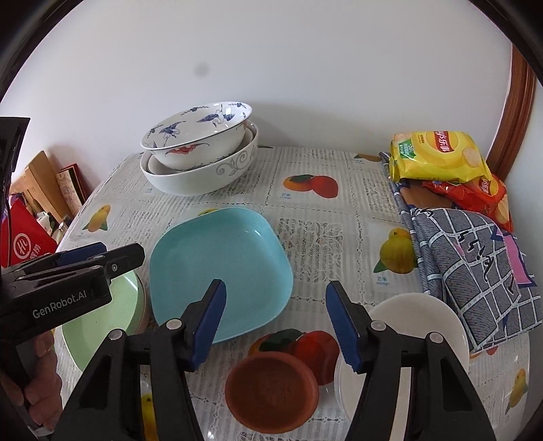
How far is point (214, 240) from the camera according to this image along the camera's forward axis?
237 millimetres

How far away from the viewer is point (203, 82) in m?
0.314

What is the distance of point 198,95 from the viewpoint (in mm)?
333

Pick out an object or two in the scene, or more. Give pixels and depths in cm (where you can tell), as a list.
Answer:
- worktop [339,210]: 27.4 cm
- folded checked cloth [472,268]
- desk [305,237]: 24.8 cm
- blue plate [221,271]: 21.7 cm

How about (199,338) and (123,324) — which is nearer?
(199,338)

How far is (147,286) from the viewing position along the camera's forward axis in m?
0.202

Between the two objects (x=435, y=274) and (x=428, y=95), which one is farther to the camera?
(x=428, y=95)

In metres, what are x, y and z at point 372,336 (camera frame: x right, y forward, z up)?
(0.038, 0.068, -0.041)

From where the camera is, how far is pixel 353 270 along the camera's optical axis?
219 millimetres

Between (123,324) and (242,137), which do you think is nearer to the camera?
(123,324)

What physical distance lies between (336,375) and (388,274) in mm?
142

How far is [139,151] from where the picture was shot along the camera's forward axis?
1.409 feet

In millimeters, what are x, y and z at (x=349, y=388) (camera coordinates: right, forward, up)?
(49, 104, -105)

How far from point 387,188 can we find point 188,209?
0.314 m

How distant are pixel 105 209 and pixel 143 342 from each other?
373mm

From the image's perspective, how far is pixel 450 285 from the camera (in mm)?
149

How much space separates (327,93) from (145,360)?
0.422 metres

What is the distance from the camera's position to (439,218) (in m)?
0.202
